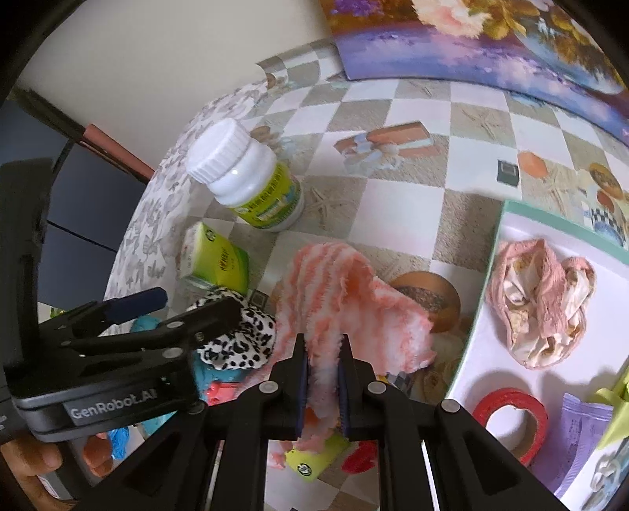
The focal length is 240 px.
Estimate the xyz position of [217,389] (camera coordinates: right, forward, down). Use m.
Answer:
(-0.068, 0.140, 0.076)

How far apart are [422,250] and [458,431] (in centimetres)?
12.7

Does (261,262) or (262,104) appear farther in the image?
(262,104)

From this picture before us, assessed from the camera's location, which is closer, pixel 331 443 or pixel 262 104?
pixel 331 443

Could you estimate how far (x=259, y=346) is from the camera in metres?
0.155

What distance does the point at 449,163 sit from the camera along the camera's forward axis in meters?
0.163

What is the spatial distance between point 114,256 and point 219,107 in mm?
1116

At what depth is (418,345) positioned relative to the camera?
124 millimetres

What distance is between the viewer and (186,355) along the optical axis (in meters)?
0.069

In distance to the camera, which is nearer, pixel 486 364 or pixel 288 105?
pixel 486 364

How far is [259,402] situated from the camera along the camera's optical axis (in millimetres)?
68

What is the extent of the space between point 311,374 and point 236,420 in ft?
0.157

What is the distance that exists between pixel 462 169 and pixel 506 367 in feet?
0.496

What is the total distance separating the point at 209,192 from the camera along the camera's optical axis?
0.294 metres

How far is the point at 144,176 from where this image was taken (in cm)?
109.7

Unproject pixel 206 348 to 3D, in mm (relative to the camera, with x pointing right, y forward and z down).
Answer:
(-70, 134, 44)

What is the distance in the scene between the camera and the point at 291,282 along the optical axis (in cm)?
14.1

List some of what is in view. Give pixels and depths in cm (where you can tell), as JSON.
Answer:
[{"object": "red tape roll", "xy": [511, 417]}, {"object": "pink crumpled cloth", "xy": [539, 303]}, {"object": "green-rimmed white tray", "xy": [484, 307]}, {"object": "purple packet", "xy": [578, 444]}, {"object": "pink-and-white striped fluffy cloth", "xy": [334, 299], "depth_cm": 11.2}]
